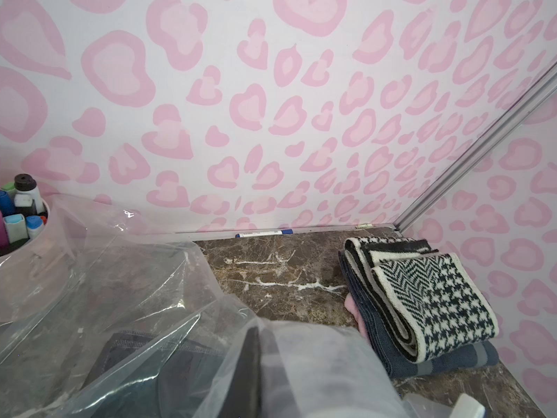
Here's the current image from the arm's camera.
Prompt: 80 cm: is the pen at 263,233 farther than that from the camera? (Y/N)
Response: N

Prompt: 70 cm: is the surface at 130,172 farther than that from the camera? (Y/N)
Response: N

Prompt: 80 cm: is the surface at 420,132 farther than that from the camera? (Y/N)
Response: N

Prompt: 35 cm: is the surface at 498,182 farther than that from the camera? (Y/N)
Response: Y

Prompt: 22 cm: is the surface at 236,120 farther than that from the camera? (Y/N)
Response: Y

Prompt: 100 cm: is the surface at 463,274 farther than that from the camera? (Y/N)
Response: N

